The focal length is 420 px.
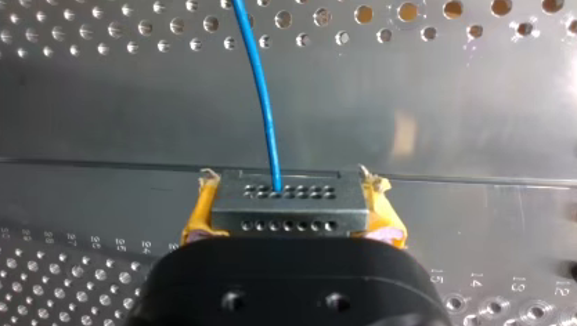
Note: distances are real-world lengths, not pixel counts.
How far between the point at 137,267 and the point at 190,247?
245 mm

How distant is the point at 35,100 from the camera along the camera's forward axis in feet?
0.975

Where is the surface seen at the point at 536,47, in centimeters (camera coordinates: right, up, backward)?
(11.8, 5.5, -20.1)

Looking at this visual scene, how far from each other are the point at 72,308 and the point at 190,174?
0.145 metres

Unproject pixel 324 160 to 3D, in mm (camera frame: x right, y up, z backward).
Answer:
(21, 1, -246)

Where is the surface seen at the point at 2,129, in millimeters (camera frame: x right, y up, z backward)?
(-213, 25, -313)

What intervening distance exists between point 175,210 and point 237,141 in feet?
0.230

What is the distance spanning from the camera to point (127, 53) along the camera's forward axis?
267 millimetres

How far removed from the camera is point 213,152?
0.266 m

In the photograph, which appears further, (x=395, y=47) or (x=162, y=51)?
(x=162, y=51)

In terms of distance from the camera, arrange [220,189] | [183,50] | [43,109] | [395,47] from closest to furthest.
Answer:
[220,189], [395,47], [183,50], [43,109]

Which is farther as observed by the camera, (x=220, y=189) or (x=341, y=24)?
(x=341, y=24)

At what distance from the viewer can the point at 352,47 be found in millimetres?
227

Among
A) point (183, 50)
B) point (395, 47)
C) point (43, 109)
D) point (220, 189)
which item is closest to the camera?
point (220, 189)

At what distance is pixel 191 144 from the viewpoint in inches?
10.62

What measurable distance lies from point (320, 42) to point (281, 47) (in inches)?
0.89

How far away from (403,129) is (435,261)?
80mm

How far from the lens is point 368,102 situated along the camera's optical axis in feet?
0.758

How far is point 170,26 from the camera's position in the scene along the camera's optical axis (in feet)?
0.834

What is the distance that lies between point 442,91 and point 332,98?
0.058 meters

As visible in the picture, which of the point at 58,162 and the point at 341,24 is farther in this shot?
the point at 58,162

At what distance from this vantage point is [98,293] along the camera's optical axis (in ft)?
1.009

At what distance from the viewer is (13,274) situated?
332 millimetres
